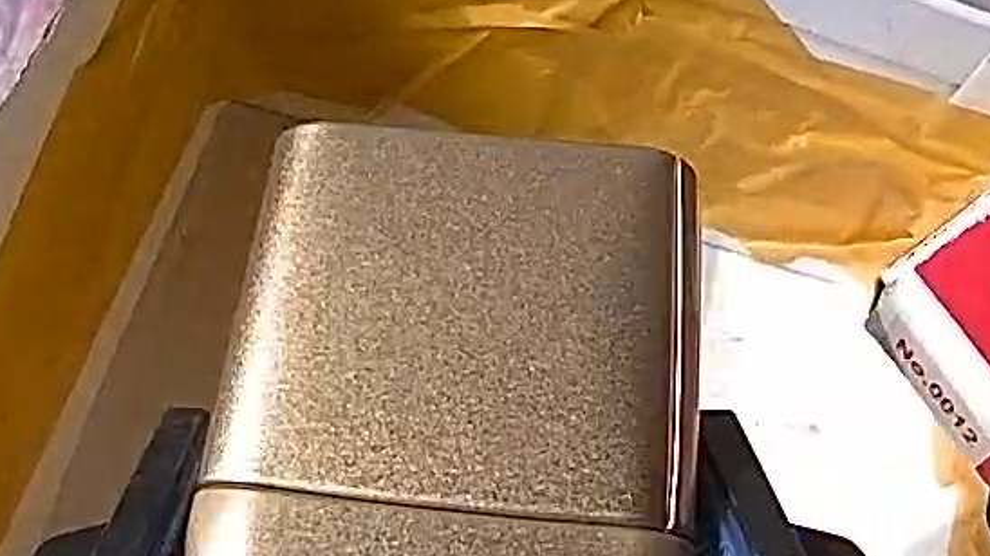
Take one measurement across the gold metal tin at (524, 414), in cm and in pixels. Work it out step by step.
Real span: about 4.5 cm
Opposite edges: (221, 388), (696, 430)
Span in the image = sqrt((696 - 221)^2 + (430 - 388)^2) = 477 px
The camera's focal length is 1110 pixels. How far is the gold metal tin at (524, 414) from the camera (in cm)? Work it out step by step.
Depth = focal length * real span / span in the image = 1110 * 4.5 / 477 = 10.5 cm
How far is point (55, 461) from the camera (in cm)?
25.3
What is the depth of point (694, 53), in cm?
26.7
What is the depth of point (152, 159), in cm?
27.6
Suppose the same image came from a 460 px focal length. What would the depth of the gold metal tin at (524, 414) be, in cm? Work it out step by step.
Depth = focal length * real span / span in the image = 460 * 4.5 / 477 = 4.3 cm
